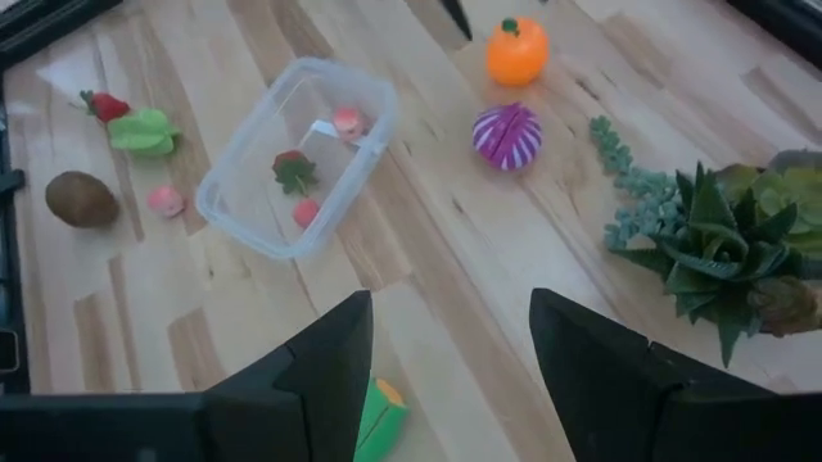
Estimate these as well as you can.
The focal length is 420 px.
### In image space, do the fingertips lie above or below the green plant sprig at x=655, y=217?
Below.

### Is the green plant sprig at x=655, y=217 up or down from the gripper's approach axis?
Down.

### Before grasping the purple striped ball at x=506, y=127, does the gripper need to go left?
no

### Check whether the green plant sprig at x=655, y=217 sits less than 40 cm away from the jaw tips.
yes

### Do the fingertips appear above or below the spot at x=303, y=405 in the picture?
Above.

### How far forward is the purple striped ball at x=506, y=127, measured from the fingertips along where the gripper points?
Approximately 9.2 in.

